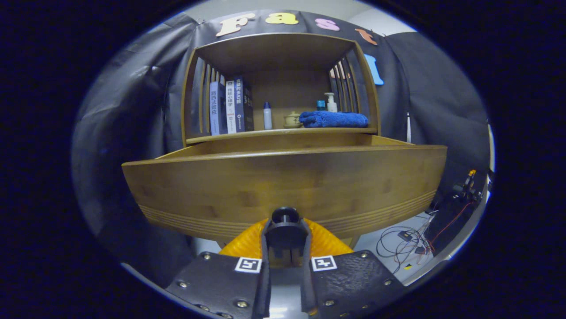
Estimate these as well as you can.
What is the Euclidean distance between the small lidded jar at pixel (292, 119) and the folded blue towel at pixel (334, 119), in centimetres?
About 22 centimetres apart.
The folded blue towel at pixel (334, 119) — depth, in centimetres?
About 35 centimetres.
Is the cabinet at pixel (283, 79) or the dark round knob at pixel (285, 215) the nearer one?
The dark round knob is nearer the lens.
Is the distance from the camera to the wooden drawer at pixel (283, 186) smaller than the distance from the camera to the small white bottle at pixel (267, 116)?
yes
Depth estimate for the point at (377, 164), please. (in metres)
I'd estimate 0.12 metres.
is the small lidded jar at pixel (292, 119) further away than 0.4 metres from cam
yes
